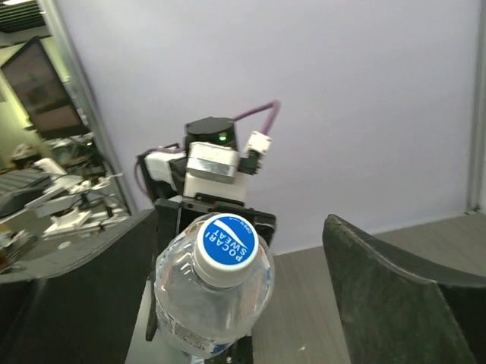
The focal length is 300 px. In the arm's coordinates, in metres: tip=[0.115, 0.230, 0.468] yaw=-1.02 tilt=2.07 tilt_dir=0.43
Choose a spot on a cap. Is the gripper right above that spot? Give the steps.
Cap: pixel (226, 240)
Where the gripper would land: (251, 271)
Offset right in the image ≈ -0.006 m
Offset up in the image ≈ -0.014 m (measured in the arm's xy plane; from this camera angle, the point appears above the landing spot)
Image right, in the arm's axes = (cos(yaw), sin(yaw)) = (cos(-1.02), sin(-1.02)) = (0.523, -0.852)
Image up, in the arm's axes = (-sin(yaw), cos(yaw)) = (0.852, 0.523)
Move = offset right × image right + offset up × image up = -0.006 × (0.523, -0.852) + (-0.014) × (0.852, 0.523) = (-0.015, -0.002) m
Target = tip + move = (0.115, 0.230) + (-0.015, -0.002) = (0.100, 0.228) m
Length of the move = √((-0.015)² + (-0.002)²) = 0.015 m
Lined up (within 0.02 m)? 0.015 < 0.02, so yes
